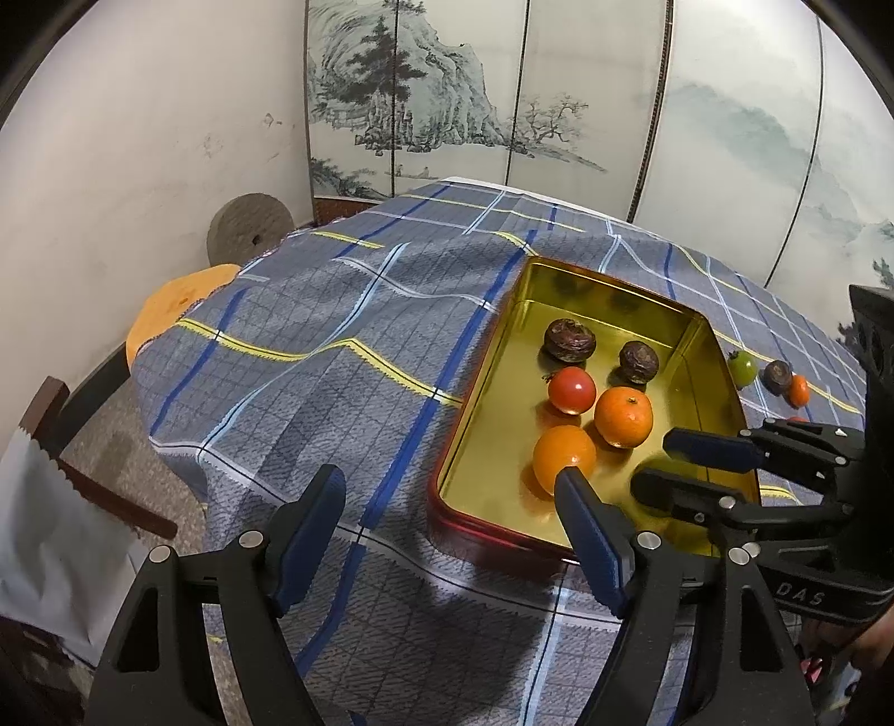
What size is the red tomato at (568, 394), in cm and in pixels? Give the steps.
True span ≈ 3.0 cm
Opposite edges: (554, 407), (589, 375)
Apparent span = √((589 − 554)² + (407 − 375)²) = 47 px
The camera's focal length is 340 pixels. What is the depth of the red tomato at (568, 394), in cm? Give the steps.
Depth = focal length × true span / apparent span = 340 × 3.0 / 47 = 21.7 cm
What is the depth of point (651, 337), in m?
0.283
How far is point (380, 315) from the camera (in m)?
0.254
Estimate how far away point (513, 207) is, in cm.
52.1
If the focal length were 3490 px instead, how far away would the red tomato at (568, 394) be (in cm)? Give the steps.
Depth = focal length × true span / apparent span = 3490 × 3.0 / 47 = 222.8 cm
